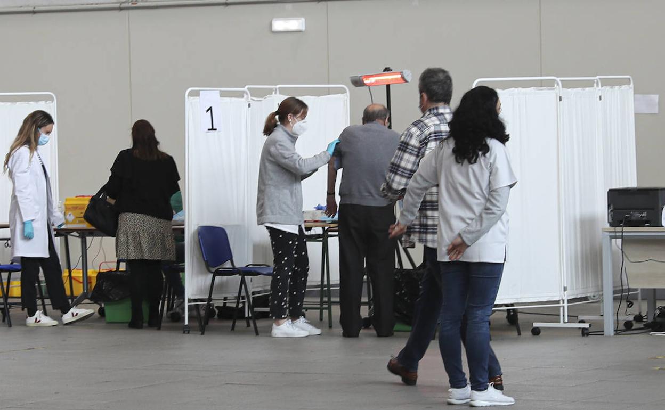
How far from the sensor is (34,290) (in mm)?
14421

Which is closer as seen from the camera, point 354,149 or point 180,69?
point 354,149

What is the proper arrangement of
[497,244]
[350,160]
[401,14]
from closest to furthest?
[497,244], [350,160], [401,14]

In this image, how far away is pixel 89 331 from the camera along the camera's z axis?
13647 mm

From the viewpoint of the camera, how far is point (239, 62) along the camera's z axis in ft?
63.1

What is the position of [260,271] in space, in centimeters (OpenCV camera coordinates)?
(-50, 47, 1311)

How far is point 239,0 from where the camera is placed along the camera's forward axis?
19133 millimetres

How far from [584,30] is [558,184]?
231 inches

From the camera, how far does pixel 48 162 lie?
16.4 meters

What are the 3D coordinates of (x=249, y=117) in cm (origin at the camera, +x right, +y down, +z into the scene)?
(-63, -66, 1406)

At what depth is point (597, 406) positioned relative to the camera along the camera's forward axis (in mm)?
7501

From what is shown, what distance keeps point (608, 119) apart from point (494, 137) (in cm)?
565

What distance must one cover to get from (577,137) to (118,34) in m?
8.21

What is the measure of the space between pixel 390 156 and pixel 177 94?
7318mm

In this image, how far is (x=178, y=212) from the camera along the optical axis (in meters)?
15.4

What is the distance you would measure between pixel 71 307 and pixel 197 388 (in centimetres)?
619

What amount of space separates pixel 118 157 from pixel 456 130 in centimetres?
663

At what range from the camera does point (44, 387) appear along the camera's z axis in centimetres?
889

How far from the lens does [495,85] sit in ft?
57.3

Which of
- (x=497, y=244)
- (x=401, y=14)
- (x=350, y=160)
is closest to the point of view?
(x=497, y=244)

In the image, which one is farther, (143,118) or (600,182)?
(143,118)

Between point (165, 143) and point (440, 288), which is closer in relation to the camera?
point (440, 288)

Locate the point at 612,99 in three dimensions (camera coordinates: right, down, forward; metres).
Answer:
(1.96, -0.74, 13.08)
